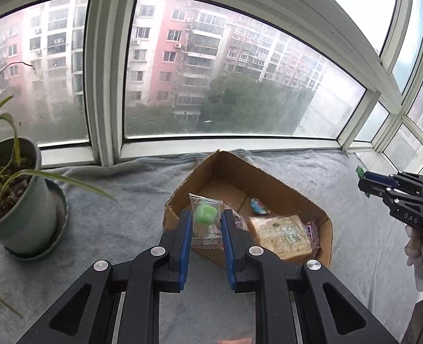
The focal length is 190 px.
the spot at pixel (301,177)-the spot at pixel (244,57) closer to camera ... spot at pixel (244,57)
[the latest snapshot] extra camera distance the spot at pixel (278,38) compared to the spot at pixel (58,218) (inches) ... 3
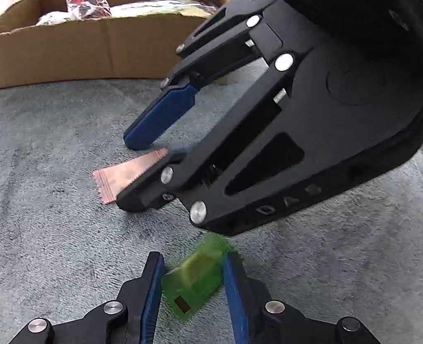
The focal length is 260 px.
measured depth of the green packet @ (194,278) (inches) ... 4
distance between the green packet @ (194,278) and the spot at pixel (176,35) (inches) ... 6
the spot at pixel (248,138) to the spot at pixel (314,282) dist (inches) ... 4
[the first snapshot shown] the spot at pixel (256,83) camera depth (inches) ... 15
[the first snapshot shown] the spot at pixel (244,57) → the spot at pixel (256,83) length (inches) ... 3
